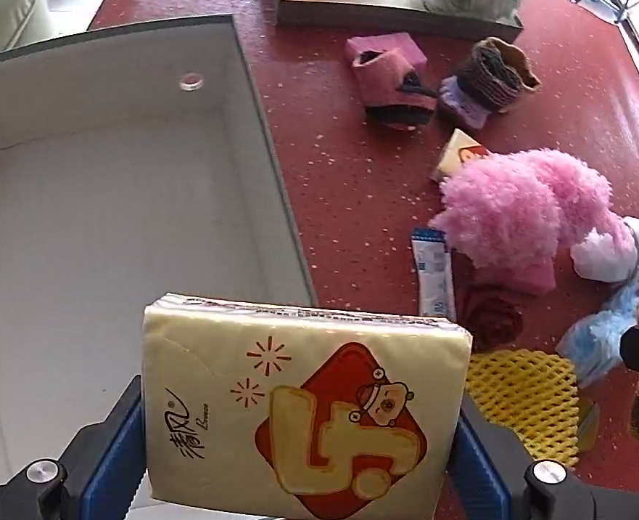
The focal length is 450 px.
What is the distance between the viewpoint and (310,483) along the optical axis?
90 mm

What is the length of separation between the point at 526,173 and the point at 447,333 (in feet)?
0.71

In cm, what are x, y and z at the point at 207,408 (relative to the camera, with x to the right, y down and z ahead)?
(-2.3, 3.1, 8.9)

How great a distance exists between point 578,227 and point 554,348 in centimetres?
10.4

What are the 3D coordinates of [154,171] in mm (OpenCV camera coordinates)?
(-116, -63, 298)

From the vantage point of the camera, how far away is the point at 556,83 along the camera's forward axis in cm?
45.0

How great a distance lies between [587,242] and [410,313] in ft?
0.57

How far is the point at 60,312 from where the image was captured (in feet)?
0.82

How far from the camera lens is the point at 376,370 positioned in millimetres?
89

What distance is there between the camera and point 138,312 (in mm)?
265

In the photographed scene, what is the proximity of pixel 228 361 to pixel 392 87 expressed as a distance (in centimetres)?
28.4

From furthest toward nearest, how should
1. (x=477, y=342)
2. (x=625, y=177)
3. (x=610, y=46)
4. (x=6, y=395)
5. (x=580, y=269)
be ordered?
(x=610, y=46) > (x=625, y=177) > (x=580, y=269) > (x=477, y=342) > (x=6, y=395)

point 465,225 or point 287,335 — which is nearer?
point 287,335

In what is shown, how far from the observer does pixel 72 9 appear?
3.244 feet

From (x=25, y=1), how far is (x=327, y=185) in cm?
53.3

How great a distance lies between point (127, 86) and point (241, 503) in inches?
10.79

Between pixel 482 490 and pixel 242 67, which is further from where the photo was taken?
pixel 242 67

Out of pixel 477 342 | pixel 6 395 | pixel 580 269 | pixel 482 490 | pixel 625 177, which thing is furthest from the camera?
pixel 625 177

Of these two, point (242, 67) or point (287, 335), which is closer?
point (287, 335)

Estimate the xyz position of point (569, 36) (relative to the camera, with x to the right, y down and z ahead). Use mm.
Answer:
(356, -313, 503)

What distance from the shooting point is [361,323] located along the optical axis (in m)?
0.09

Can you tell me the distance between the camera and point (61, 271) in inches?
10.22

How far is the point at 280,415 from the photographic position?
8.9 cm
